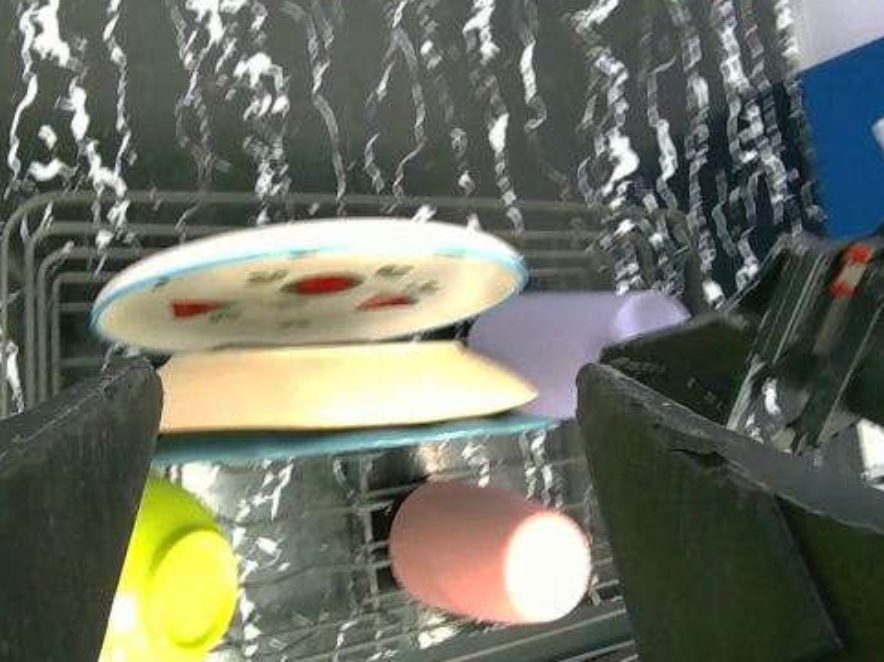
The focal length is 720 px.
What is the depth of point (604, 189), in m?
0.588
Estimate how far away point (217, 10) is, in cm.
47.1
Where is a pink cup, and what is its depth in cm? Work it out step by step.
Location: (477, 552)
Edge pixels: (478, 619), (503, 489)
Span in the image = √((503 - 478)² + (619 - 489)²) = 132 px
Real span ≈ 6.7 cm
Distance from the camera = focal length × real span / span in the image = 720 × 6.7 / 132 = 36.5 cm
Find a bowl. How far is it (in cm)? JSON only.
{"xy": [171, 611], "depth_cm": 29.6}
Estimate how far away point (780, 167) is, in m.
0.691
